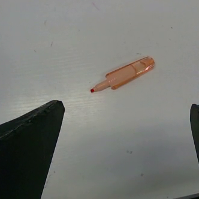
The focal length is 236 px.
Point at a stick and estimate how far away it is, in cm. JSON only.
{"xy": [123, 74], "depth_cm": 37.7}
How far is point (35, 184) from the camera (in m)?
0.11
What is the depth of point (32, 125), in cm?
10.7
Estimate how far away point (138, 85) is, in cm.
39.0
